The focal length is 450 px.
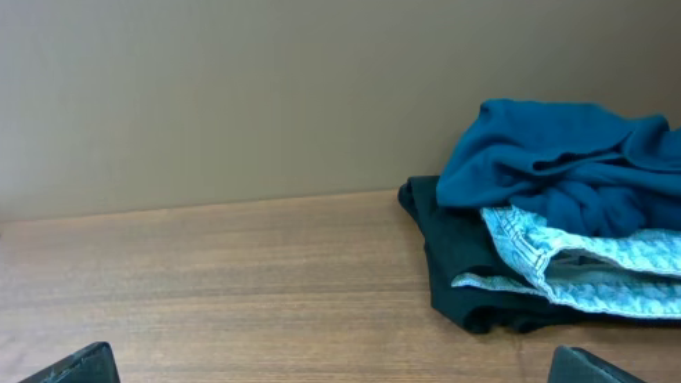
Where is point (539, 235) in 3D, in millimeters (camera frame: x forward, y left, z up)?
(334, -149, -33)

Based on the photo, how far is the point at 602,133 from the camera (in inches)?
16.26

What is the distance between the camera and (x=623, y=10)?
491 mm

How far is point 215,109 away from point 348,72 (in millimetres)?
187

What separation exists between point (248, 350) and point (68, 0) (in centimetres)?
48.5

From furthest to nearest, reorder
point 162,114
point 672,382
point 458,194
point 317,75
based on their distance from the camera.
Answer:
point 162,114 > point 317,75 > point 458,194 > point 672,382

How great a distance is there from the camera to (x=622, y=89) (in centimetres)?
53.3

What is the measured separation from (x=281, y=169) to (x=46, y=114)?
345mm

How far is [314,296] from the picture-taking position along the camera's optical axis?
43.6 cm

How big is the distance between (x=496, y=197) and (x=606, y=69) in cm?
25.3

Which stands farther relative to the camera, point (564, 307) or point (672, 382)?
point (564, 307)

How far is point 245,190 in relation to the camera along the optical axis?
0.664m

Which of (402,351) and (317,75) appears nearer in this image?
(402,351)

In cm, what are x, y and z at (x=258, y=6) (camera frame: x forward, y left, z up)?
(53.4, 9.7, 21.9)

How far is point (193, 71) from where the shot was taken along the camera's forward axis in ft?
1.915

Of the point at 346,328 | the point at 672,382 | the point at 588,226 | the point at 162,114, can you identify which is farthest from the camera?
the point at 162,114

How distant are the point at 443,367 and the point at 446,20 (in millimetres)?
381

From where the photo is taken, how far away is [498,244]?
390mm

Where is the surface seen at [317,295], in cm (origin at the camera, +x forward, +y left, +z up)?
(43.8, 2.2, -10.2)

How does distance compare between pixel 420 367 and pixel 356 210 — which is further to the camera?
pixel 356 210

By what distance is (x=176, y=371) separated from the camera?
372mm

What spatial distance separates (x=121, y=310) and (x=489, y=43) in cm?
50.4

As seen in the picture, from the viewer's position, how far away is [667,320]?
1.101ft
